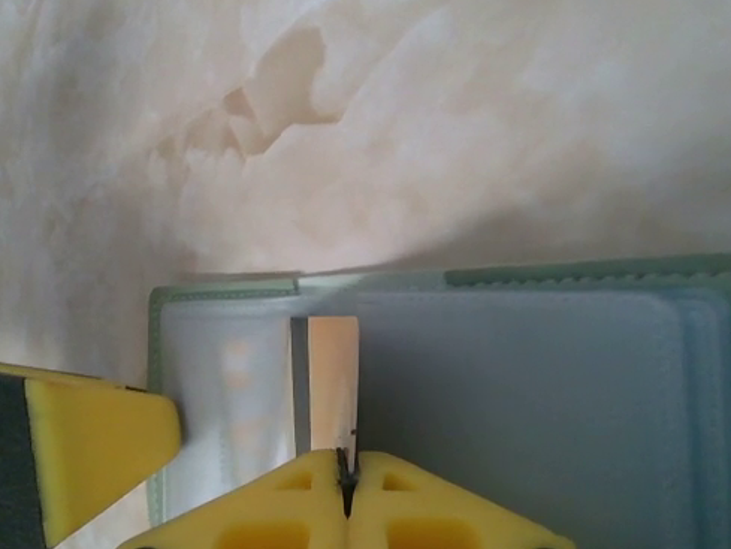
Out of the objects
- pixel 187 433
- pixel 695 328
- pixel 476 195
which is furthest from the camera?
pixel 187 433

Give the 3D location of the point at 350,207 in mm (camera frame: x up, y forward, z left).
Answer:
(15, 129, 3)

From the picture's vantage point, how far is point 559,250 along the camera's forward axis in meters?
0.10

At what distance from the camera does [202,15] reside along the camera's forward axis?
6.62 inches

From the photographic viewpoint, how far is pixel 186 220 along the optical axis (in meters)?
0.17

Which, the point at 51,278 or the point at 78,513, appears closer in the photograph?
the point at 78,513

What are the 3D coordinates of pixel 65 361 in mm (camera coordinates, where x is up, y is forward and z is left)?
(-35, 232, 121)

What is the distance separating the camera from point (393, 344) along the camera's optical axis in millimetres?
115

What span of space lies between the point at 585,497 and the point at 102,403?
10.3 centimetres

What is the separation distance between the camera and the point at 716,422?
0.08 metres

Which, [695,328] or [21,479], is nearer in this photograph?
[695,328]

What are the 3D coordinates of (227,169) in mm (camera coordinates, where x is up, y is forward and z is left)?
(29, 159, 38)

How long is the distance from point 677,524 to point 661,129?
0.06 metres

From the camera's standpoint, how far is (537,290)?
9.6 cm

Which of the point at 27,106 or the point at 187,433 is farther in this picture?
the point at 27,106

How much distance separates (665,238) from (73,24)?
9.29 inches

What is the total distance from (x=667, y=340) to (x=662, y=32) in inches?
1.78

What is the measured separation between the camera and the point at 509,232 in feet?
0.34

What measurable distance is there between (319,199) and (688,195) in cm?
7.6

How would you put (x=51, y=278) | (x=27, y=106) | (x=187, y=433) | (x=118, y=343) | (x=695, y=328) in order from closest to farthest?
1. (x=695, y=328)
2. (x=187, y=433)
3. (x=118, y=343)
4. (x=51, y=278)
5. (x=27, y=106)

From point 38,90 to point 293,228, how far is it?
7.36 inches

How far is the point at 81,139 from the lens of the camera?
0.732ft

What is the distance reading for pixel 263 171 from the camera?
5.86 inches
